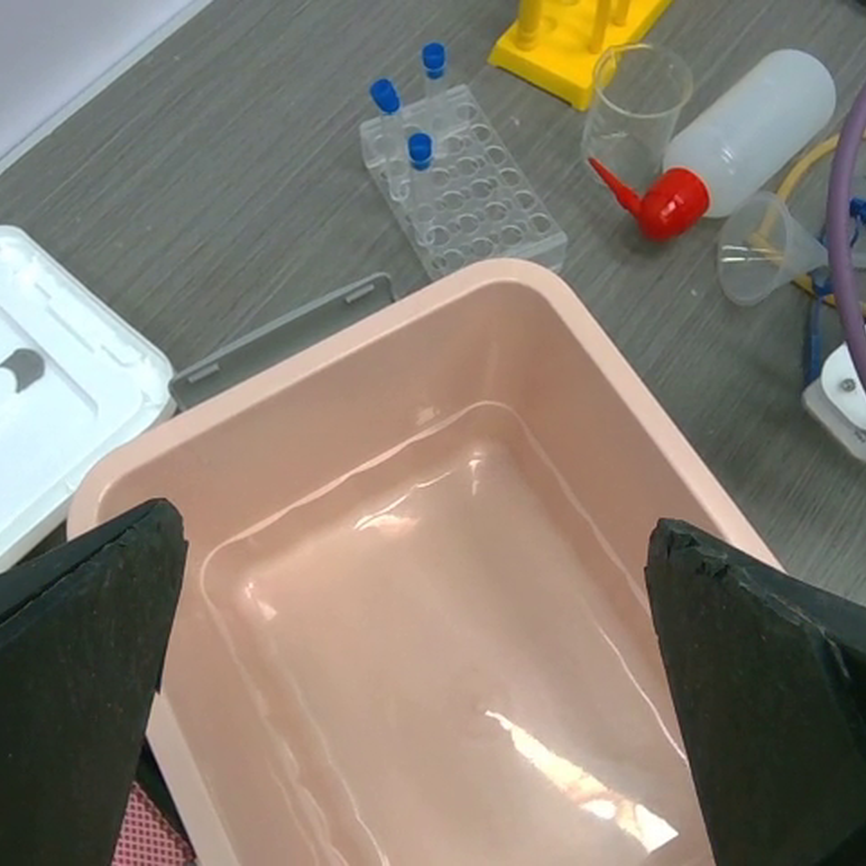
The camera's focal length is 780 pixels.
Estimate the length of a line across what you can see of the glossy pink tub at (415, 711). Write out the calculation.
True span ≈ 21.5 cm
Opposite edges: (156, 753), (732, 502)
Span in the image = √((732 - 156)² + (753 - 502)²) = 628 px
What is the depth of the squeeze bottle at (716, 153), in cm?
48.4
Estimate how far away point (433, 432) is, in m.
0.401
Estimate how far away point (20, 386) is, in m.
0.433
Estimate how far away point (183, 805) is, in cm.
24.6
